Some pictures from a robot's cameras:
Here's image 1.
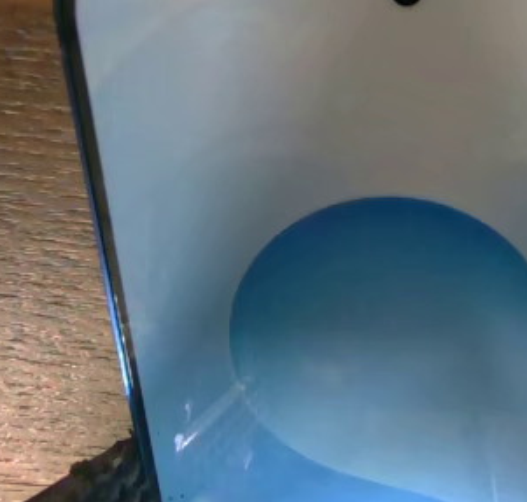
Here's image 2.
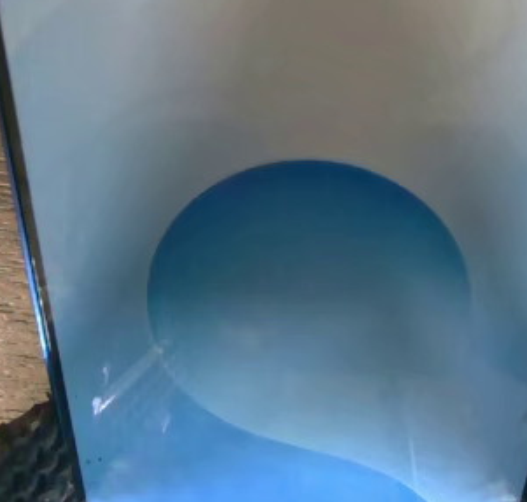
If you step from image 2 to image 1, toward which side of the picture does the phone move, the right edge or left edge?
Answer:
right edge
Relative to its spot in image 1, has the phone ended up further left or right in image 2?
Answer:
left
